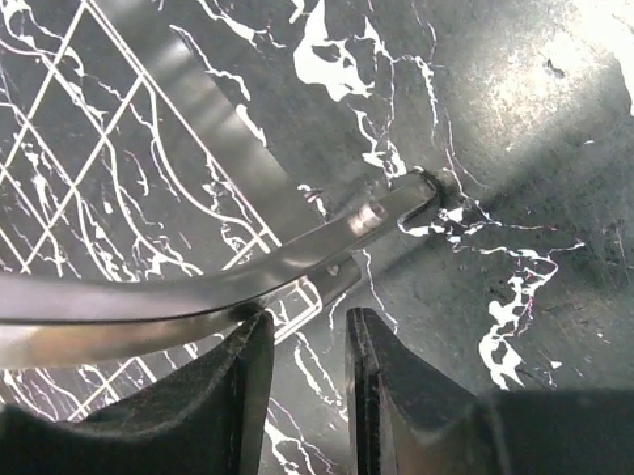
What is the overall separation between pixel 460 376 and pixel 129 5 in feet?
0.810

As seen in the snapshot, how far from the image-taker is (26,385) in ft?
1.435

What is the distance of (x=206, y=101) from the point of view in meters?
0.262

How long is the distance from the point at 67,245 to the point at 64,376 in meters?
0.118

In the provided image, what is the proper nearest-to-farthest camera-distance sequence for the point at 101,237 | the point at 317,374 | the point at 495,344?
the point at 495,344, the point at 317,374, the point at 101,237

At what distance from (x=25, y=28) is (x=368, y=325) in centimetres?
30.4

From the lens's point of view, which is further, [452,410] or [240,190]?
[240,190]

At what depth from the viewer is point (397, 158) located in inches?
8.64

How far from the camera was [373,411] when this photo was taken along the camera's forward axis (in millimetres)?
76

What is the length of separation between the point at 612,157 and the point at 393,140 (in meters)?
0.083

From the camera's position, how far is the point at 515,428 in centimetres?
3.2

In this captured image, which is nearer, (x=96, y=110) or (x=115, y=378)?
(x=96, y=110)

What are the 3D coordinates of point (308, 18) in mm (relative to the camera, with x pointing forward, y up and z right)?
(223, 93, -3)

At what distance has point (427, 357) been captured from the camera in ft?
0.779

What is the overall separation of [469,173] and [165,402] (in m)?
0.161

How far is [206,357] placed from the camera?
10.2 cm

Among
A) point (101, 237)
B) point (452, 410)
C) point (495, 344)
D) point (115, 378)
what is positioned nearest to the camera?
point (452, 410)

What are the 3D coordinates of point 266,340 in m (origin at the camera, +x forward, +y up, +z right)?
(0.130, -0.026, -0.013)

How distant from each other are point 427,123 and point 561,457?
0.191 m

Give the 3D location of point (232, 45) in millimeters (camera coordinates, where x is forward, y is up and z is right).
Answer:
(246, 90, -39)

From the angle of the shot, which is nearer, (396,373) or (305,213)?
(396,373)

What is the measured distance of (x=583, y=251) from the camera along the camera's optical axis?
19.1 centimetres

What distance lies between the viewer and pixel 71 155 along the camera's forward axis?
32.6 centimetres
